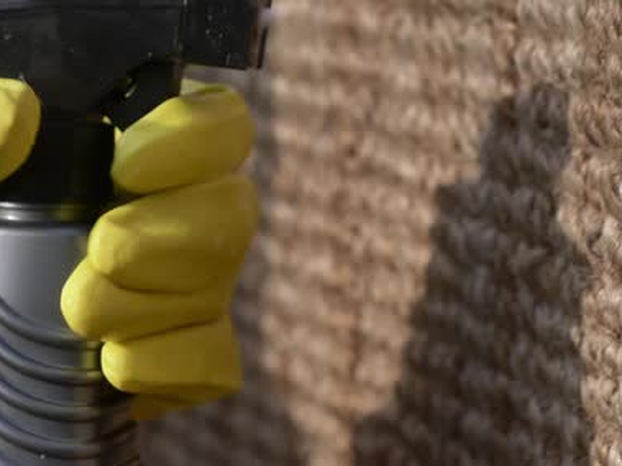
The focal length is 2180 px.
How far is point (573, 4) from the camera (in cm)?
59.4
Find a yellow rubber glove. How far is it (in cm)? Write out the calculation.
Location: (171, 253)
Edge pixels: (145, 417), (201, 86)
Apparent span = √((201 − 145)² + (417 − 86)²) = 336 px
Real span ≈ 9.0 cm
Depth = focal length × real span / apparent span = 2180 × 9.0 / 336 = 58.4 cm
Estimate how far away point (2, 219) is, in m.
0.574
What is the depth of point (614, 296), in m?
0.578
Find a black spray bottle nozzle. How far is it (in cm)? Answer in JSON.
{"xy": [76, 31], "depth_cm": 56.8}
